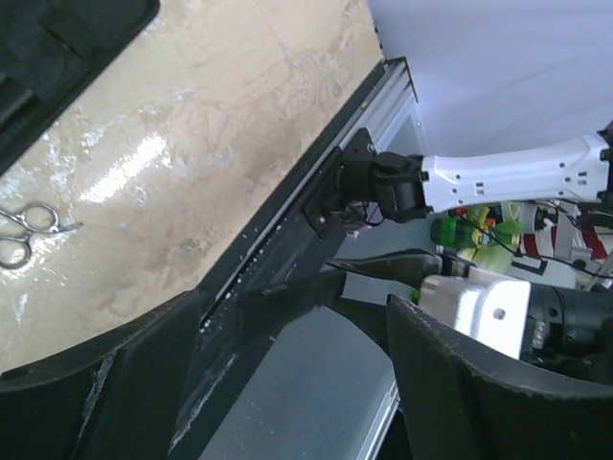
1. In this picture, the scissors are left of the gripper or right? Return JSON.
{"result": "left"}
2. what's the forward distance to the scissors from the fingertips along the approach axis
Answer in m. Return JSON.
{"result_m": 0.12}
